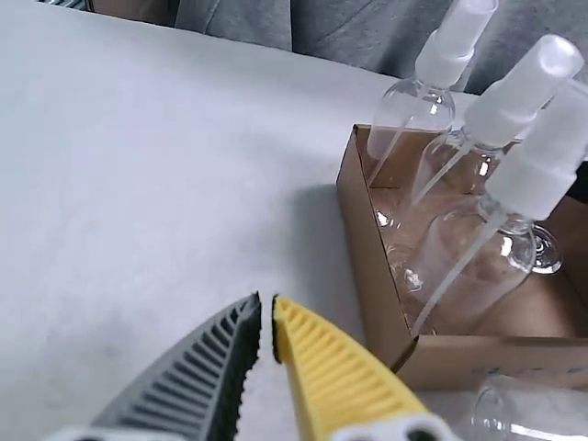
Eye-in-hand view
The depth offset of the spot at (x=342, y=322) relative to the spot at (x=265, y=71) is -15.8 cm.
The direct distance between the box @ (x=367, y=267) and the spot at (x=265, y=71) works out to 24.3 cm.
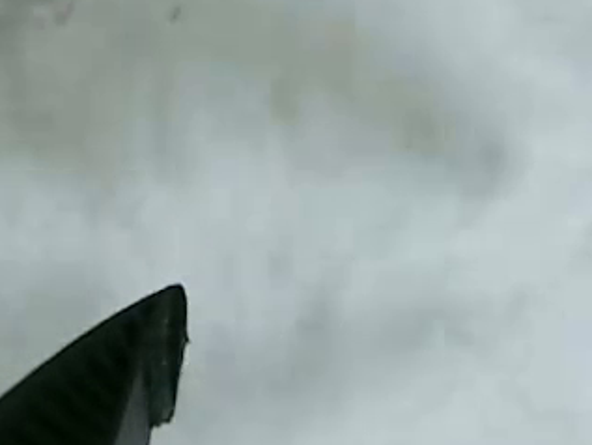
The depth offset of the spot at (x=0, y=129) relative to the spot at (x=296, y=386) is -2.3 cm.
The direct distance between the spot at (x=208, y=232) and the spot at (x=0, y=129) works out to 4.0 cm.
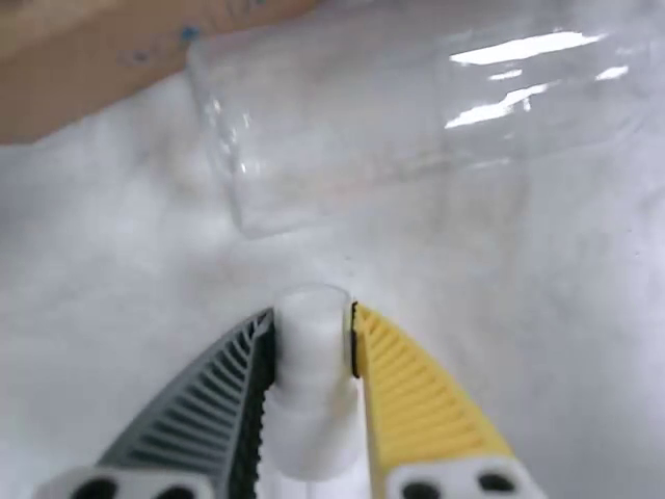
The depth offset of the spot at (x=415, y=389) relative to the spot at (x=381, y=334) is -2.1 cm.
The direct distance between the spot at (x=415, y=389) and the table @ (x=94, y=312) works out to 9.8 cm.
